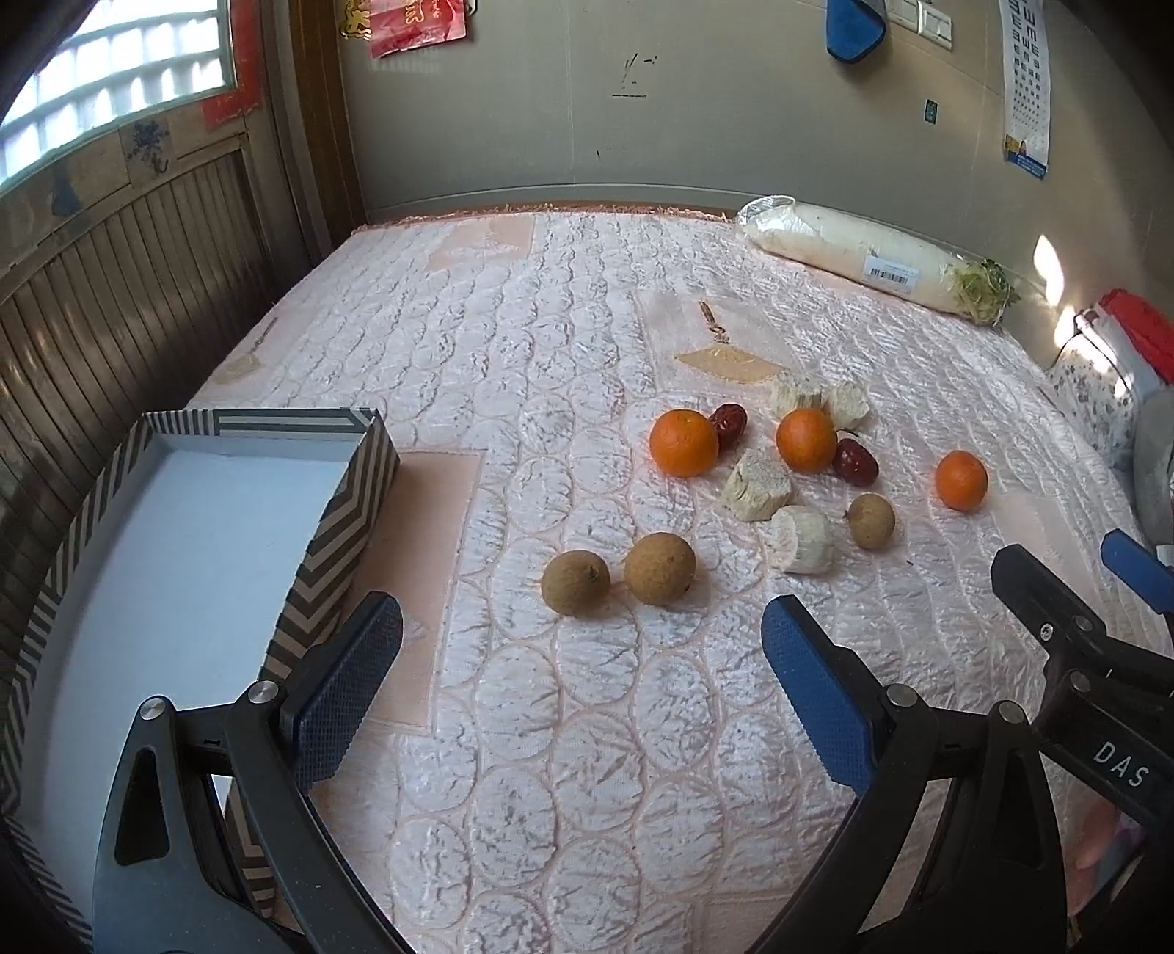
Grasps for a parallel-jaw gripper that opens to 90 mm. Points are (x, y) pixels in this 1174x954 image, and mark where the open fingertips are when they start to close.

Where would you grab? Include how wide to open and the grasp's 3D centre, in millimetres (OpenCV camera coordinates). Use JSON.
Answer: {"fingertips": [[569, 671], [580, 525]], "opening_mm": 62, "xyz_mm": [-2, 42, 167]}

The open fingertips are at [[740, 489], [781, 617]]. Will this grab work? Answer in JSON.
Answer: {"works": false, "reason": "slips"}

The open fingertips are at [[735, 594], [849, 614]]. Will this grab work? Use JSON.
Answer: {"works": false, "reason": "misses"}

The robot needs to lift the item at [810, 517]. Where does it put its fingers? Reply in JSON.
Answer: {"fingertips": [[756, 552], [835, 542]]}

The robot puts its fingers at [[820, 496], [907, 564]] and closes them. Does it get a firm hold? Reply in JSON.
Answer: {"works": true}

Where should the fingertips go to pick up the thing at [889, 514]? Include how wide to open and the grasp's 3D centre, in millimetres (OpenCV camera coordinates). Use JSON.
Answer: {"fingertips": [[829, 501], [901, 553]], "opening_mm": 45, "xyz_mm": [135, 22, 182]}

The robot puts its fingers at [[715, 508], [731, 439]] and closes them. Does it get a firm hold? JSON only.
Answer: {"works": false, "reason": "slips"}

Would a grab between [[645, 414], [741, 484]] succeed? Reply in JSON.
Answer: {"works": false, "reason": "blocked"}

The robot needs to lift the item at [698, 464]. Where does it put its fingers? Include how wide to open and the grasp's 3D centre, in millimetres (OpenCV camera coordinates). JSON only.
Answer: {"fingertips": [[663, 406], [698, 514]], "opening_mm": 71, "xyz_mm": [47, -12, 211]}

